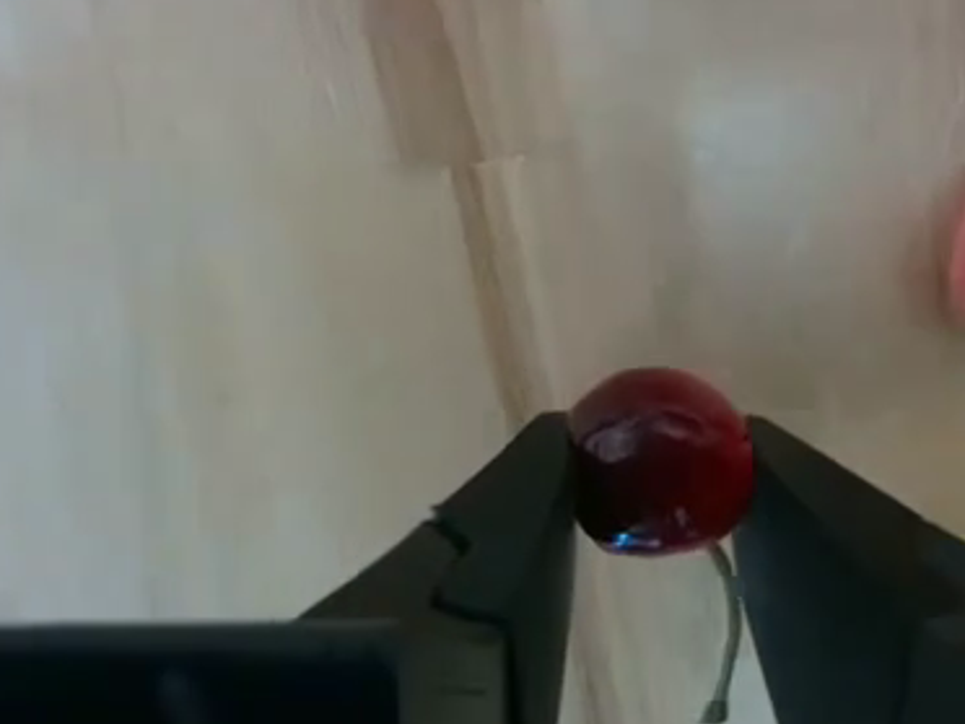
The small dark round fruit at (660,434) is how far from the camera? Tell me briefly. Close to 8.9 cm.
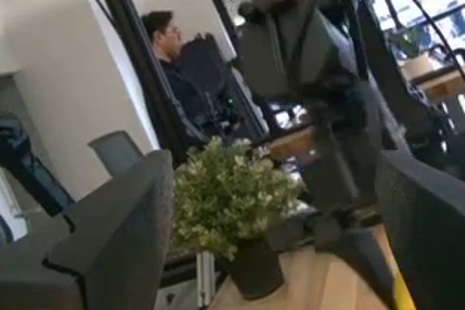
The leafy green plant at (235,193) is how far from the camera? Tell me briefly. Close to 62.8 cm.
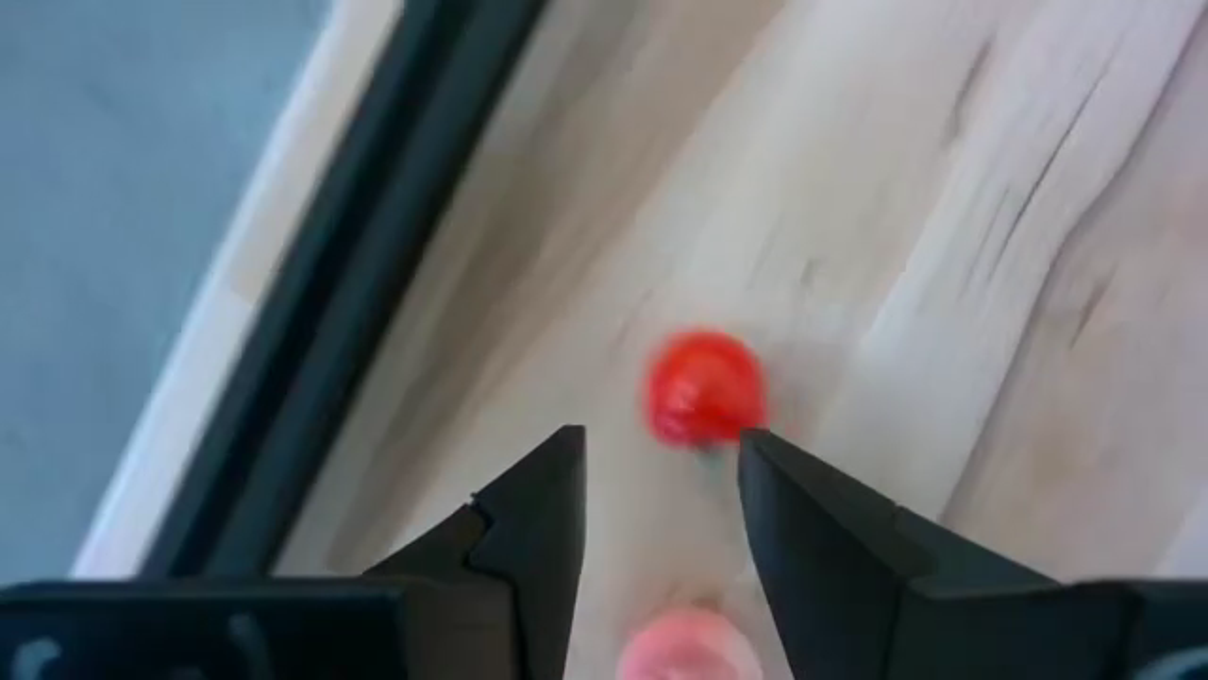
The red cherry at (706,386) is how far from the camera? Tell me briefly. Close to 11.5 cm.
